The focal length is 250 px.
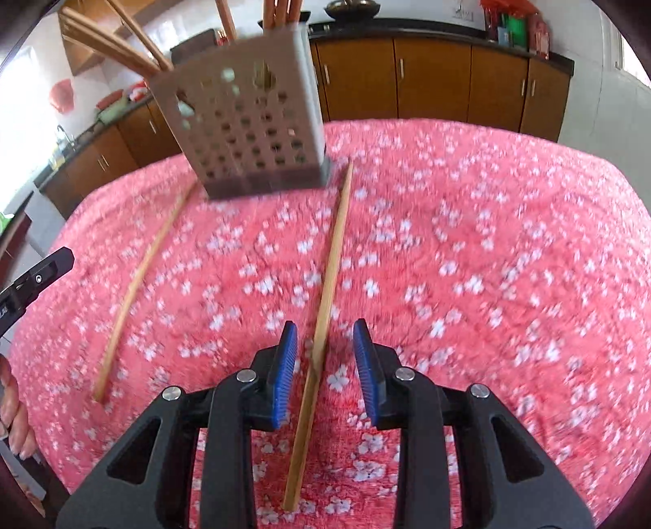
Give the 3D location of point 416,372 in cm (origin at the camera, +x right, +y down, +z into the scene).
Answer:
(3.2, 3.7, 7.8)

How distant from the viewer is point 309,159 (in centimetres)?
20.1

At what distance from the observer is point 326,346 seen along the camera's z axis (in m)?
0.131

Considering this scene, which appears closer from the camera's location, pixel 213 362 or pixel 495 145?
pixel 213 362

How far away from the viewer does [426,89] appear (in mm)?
1014

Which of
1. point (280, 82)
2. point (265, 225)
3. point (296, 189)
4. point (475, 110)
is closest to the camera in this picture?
point (280, 82)

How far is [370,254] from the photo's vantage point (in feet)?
0.540

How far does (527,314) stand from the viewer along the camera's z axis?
11.6cm

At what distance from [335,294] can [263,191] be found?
133mm

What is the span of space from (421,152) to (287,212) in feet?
0.522

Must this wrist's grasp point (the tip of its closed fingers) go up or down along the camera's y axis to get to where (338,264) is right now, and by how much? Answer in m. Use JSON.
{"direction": "up", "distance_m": 0.036}

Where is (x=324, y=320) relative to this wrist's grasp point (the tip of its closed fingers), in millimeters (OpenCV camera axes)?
(-1, -5, 9)

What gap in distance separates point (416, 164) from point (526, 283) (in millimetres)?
153

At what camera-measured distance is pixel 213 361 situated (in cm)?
13.3

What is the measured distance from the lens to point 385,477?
84 millimetres

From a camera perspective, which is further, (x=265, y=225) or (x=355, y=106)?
(x=355, y=106)

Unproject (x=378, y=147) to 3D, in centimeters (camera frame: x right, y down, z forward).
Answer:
(5.9, -12.8, 25.2)

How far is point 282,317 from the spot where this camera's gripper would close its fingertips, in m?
0.032

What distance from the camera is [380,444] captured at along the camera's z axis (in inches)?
3.76

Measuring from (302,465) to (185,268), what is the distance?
0.167 meters

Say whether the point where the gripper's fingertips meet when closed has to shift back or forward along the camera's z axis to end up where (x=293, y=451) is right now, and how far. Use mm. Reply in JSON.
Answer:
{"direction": "back", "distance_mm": 31}

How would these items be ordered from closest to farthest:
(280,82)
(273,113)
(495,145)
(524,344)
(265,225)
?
(524,344) → (280,82) → (273,113) → (265,225) → (495,145)

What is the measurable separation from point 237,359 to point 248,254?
0.079 m

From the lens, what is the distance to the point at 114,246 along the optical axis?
9.13 inches

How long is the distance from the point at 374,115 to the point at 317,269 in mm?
1348

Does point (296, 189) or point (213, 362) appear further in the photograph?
point (296, 189)

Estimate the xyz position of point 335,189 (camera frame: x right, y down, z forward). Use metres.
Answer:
(0.009, -0.066, 0.214)
